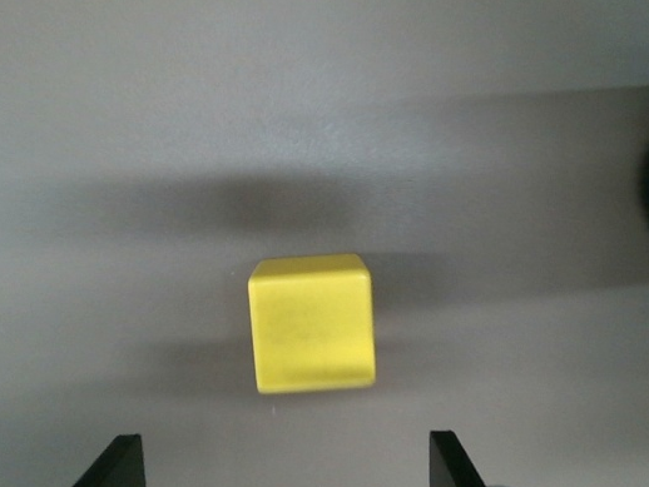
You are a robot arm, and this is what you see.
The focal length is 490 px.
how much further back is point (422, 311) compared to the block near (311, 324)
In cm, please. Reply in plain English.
It's 4.9 cm farther away.
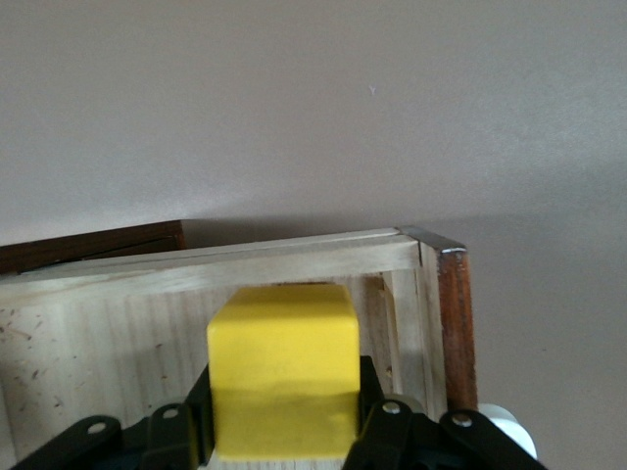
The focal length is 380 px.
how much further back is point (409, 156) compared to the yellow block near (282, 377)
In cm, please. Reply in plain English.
It's 15.0 cm farther away.
